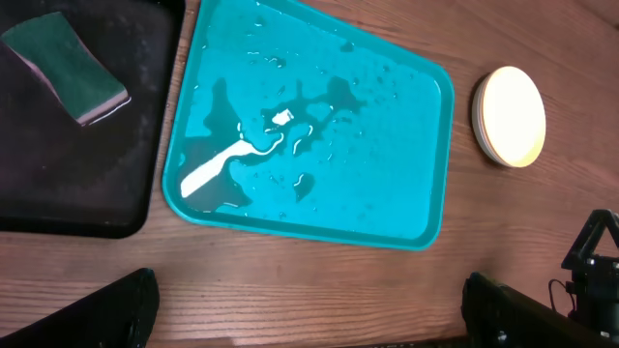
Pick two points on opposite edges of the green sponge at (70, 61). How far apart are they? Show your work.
Physical span ≈ 4.6 cm
Opposite edges: (48, 82), (85, 48)
Span in pixels = √((85 − 48)² + (82 − 48)²) = 50 px
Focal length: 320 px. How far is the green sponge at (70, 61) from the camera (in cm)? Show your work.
Distance = focal length × physical span ÷ span in pixels = 320 × 4.6 ÷ 50 = 29.4 cm
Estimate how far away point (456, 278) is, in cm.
53.2
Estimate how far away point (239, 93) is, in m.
0.39
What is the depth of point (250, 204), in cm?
38.9
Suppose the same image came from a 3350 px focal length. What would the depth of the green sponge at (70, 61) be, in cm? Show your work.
Distance = focal length × physical span ÷ span in pixels = 3350 × 4.6 ÷ 50 = 308.2 cm
